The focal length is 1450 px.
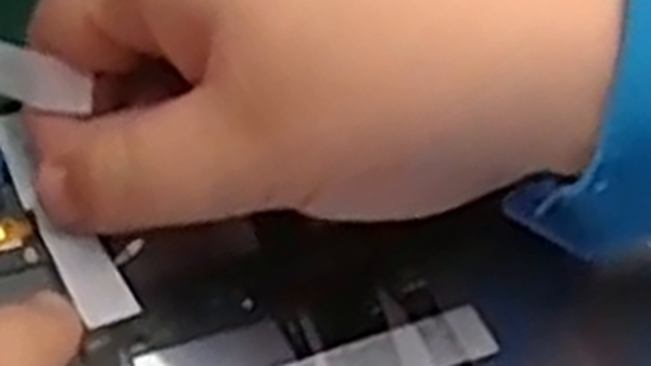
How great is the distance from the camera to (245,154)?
23.3cm

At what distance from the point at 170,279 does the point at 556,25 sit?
8.8 cm

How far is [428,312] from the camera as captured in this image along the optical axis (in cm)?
27.6

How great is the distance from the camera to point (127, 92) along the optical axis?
0.265 meters

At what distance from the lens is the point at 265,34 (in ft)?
0.740

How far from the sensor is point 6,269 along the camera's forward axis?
0.855ft

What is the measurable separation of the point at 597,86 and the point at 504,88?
1.3cm

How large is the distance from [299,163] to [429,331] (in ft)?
0.193

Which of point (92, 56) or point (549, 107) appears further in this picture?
point (92, 56)

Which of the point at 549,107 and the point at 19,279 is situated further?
the point at 19,279

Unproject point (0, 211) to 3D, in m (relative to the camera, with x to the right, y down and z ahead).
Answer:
(-0.060, 0.005, 0.267)

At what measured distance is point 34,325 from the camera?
23.9 centimetres

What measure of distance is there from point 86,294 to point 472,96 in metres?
0.079

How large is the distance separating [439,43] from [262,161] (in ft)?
0.111

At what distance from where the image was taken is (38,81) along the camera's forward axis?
0.265 meters

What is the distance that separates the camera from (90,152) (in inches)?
9.92

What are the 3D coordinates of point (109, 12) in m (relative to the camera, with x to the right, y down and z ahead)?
(-0.037, -0.029, 0.247)

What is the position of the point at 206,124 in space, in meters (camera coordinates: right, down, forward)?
(-0.019, -0.010, 0.235)

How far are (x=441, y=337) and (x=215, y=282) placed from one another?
4.3 cm

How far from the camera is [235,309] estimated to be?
0.267 m

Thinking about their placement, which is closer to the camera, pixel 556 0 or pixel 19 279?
pixel 556 0
